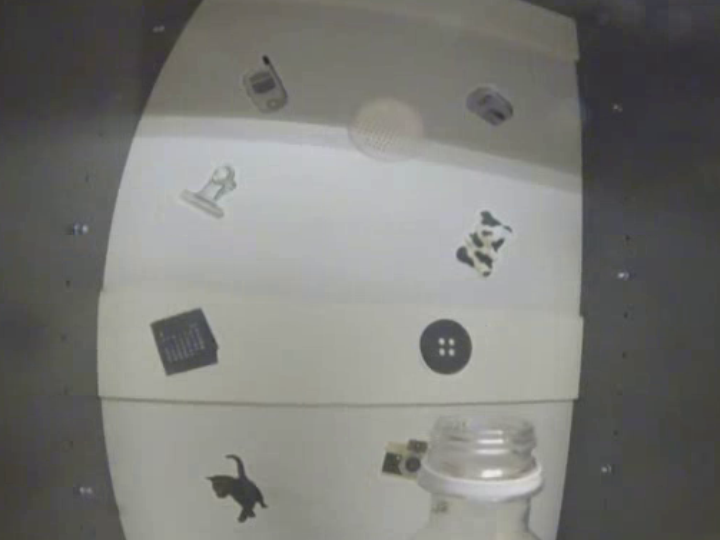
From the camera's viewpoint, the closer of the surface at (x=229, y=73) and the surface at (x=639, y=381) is the surface at (x=639, y=381).
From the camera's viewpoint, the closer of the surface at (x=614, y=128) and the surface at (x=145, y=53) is the surface at (x=145, y=53).
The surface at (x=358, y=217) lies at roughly 32 centimeters from the camera.
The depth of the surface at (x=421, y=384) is 31 centimeters.
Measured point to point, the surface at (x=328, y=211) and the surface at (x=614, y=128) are 24 centimeters apart.
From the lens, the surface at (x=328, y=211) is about 32 centimeters away.
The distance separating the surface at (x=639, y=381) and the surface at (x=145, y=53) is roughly 43 centimeters.
